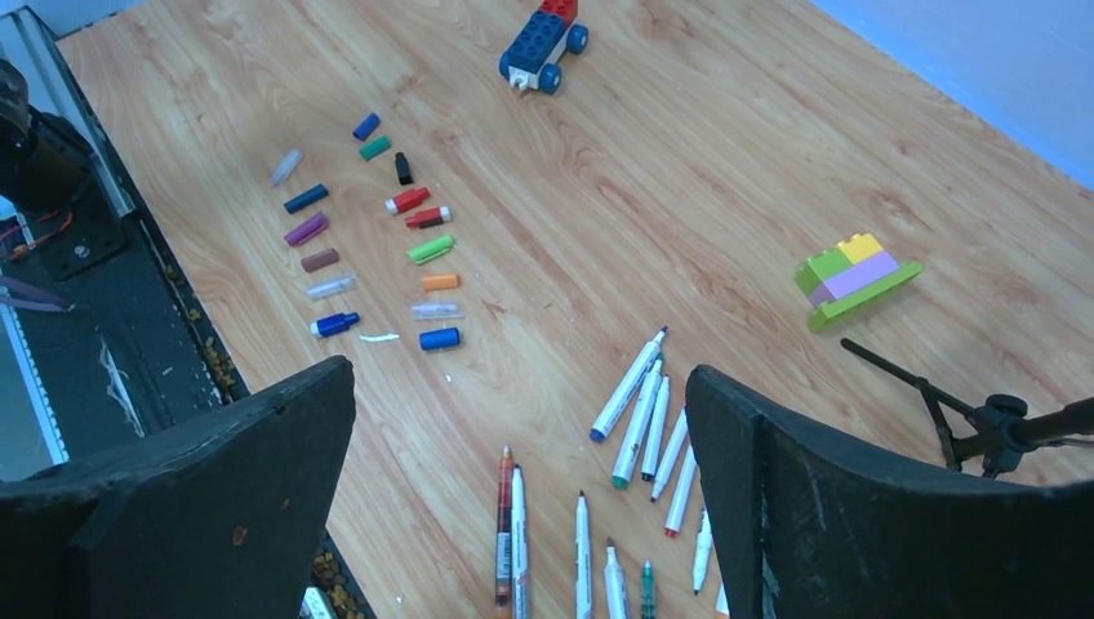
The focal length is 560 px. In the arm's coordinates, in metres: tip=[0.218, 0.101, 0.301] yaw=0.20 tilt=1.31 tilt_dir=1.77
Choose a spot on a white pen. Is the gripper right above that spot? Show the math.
White pen: at (609, 415)
Going straight down, the gripper lands at: (535, 495)
Gap right in the image: about 0.058 m
Gap up in the image: about 0.058 m
Image right, in the arm's axes = (cos(yaw), sin(yaw)) = (cos(0.20), sin(0.20)) = (0.980, 0.199)
Image up, in the arm's axes = (-sin(yaw), cos(yaw)) = (-0.199, 0.980)
Move = gap right * image right + gap up * image up = 0.058 * (0.980, 0.199) + 0.058 * (-0.199, 0.980) = (0.045, 0.068) m
Goal = tip + move = (0.218, 0.101) + (0.045, 0.068) = (0.263, 0.169) m
Distance to move = sqrt(0.045^2 + 0.068^2) = 0.082 m
Lined up (within 0.02 m)? 0.082 >= 0.02, so no
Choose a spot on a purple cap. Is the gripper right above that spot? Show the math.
Purple cap: at (312, 226)
Going straight down, the gripper lands at: (535, 495)
Gap right in the image: about -0.206 m
Gap up in the image: about 0.236 m
Image right, in the arm's axes = (cos(yaw), sin(yaw)) = (cos(0.20), sin(0.20)) = (0.980, 0.199)
Image up, in the arm's axes = (-sin(yaw), cos(yaw)) = (-0.199, 0.980)
Move = gap right * image right + gap up * image up = -0.206 * (0.980, 0.199) + 0.236 * (-0.199, 0.980) = (-0.249, 0.190) m
Goal = tip + move = (0.218, 0.101) + (-0.249, 0.190) = (-0.031, 0.291) m
Distance to move = sqrt((-0.249)^2 + 0.190^2) = 0.313 m
Lined up (within 0.02 m)? 0.313 >= 0.02, so no
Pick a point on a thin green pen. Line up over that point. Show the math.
Thin green pen: at (648, 570)
Going straight down, the gripper lands at: (535, 495)
Gap right in the image: about 0.079 m
Gap up in the image: about -0.051 m
Image right, in the arm's axes = (cos(yaw), sin(yaw)) = (cos(0.20), sin(0.20)) = (0.980, 0.199)
Image up, in the arm's axes = (-sin(yaw), cos(yaw)) = (-0.199, 0.980)
Move = gap right * image right + gap up * image up = 0.079 * (0.980, 0.199) + (-0.051) * (-0.199, 0.980) = (0.088, -0.034) m
Goal = tip + move = (0.218, 0.101) + (0.088, -0.034) = (0.306, 0.067) m
Distance to move = sqrt(0.088^2 + (-0.034)^2) = 0.094 m
Lined up already (within 0.02 m)? 0.094 >= 0.02, so no
